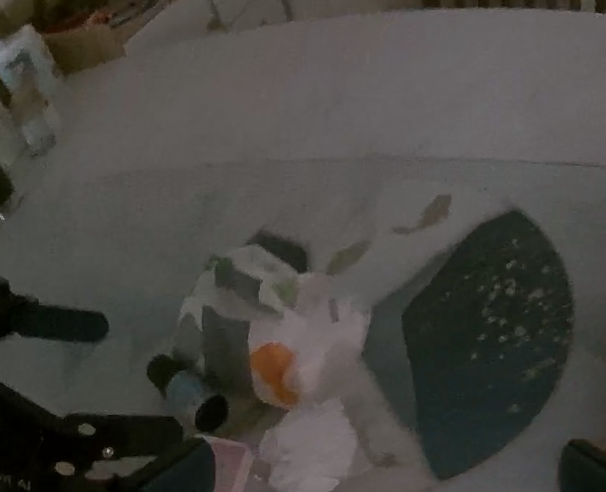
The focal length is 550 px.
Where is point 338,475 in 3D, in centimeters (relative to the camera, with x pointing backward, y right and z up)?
(-27.4, 1.7, -12.3)

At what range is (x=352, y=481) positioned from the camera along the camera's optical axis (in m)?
0.271

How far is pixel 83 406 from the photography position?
0.343 metres

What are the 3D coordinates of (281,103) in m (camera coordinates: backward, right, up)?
(-0.555, -0.026, 0.148)

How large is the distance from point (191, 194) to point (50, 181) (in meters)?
0.196

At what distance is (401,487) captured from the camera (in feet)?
0.857

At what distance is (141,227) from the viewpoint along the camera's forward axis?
458 millimetres

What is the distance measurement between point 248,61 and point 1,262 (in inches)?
14.27

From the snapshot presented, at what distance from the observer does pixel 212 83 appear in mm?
618

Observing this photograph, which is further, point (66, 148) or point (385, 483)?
point (66, 148)

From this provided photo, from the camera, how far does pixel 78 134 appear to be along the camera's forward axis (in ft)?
1.990

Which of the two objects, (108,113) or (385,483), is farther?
(108,113)

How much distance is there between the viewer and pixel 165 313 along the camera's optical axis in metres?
0.383

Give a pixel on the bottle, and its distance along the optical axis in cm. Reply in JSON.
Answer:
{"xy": [185, 389], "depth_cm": 29.5}

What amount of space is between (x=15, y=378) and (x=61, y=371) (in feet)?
0.153

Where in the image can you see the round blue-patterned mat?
(489,331)

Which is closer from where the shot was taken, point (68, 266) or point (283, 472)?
point (283, 472)

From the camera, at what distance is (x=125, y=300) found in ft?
1.318

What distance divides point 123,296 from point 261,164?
0.556ft
